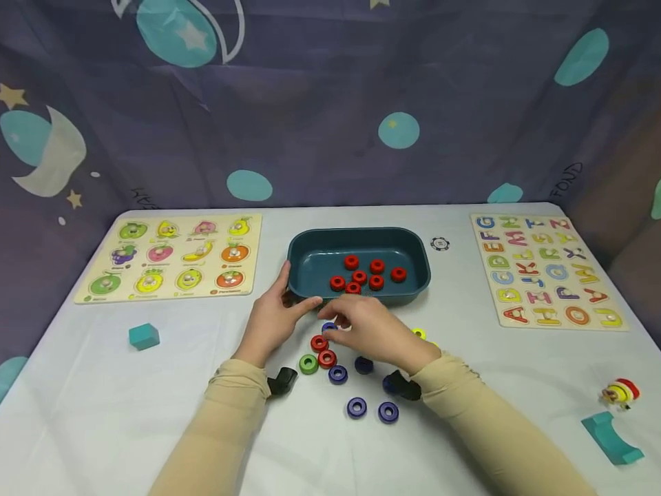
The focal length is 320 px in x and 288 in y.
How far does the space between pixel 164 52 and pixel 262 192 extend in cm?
30.1

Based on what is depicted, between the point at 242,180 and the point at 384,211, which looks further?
the point at 384,211

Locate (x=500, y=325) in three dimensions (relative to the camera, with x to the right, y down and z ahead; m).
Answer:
(0.290, 0.147, 0.523)

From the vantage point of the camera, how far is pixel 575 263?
0.592 m

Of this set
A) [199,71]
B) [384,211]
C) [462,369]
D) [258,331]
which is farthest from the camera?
[384,211]

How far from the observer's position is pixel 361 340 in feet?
1.260

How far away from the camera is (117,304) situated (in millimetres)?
597

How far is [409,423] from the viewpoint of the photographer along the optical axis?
439mm

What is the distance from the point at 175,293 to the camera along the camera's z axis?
0.604m

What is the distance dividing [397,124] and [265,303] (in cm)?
40.8

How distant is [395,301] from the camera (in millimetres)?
559

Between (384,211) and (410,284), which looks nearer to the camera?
(410,284)

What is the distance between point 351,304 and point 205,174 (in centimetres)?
45.2

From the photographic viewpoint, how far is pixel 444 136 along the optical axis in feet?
1.921

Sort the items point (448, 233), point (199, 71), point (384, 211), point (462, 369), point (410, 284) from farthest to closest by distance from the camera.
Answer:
point (384, 211) > point (448, 233) > point (410, 284) > point (199, 71) > point (462, 369)

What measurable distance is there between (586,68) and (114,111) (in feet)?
2.499

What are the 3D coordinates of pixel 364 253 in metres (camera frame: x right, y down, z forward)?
(0.067, 0.012, 0.627)

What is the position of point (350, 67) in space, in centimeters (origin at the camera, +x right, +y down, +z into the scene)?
(3.0, -29.9, 48.0)

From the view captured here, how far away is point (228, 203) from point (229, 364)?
41.9 cm

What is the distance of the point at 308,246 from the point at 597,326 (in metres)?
0.544

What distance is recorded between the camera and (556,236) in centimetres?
64.1

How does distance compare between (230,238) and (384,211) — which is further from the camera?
(384,211)

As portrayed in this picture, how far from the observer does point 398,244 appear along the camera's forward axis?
62.4cm
